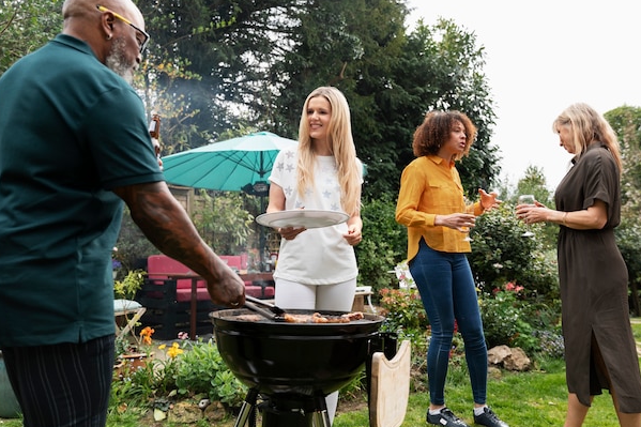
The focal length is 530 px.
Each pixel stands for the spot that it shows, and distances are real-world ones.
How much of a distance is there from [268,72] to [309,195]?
10.4 metres

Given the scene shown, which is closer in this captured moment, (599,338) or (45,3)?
(599,338)

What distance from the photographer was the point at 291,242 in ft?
8.49

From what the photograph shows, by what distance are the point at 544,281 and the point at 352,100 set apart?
279 inches

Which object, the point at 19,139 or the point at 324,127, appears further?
the point at 324,127

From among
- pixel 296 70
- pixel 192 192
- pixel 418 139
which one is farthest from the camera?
pixel 296 70

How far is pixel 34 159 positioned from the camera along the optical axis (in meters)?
1.20

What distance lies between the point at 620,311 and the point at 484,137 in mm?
12029

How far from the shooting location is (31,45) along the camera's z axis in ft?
17.2

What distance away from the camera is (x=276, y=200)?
2.71m

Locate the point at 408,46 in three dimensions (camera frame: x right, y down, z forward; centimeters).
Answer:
(235, -448, 1418)

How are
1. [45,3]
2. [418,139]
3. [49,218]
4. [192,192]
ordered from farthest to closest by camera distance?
[192,192], [45,3], [418,139], [49,218]

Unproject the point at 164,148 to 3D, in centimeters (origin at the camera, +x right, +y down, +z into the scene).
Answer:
(-271, -113, 919)

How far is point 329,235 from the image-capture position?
2.57 m

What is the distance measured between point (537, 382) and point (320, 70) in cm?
933

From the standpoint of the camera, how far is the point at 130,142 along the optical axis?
48.5 inches

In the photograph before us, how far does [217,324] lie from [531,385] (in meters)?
3.41

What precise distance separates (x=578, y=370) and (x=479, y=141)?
39.4ft

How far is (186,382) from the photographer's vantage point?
145 inches

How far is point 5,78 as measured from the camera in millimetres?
1297

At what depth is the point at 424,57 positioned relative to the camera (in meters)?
14.2

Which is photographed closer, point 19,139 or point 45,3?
point 19,139

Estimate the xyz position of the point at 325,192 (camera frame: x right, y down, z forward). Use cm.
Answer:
(3, -11, 265)
